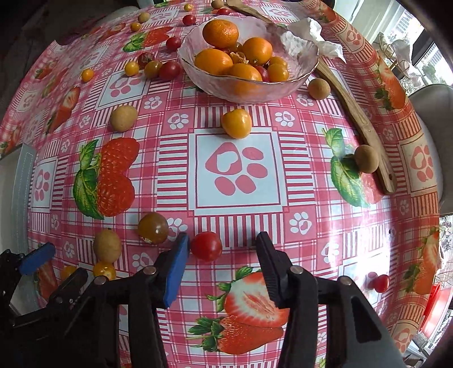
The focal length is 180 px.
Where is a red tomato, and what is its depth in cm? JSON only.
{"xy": [206, 245], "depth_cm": 11.1}
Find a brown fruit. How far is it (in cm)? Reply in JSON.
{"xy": [108, 245], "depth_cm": 10.6}
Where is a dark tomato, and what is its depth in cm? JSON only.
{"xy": [153, 228], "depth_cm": 11.0}
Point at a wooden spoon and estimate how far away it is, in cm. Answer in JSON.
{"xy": [365, 133], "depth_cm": 13.3}
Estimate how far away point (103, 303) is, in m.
0.050
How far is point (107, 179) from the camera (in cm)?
13.7
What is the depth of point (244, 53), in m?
0.135
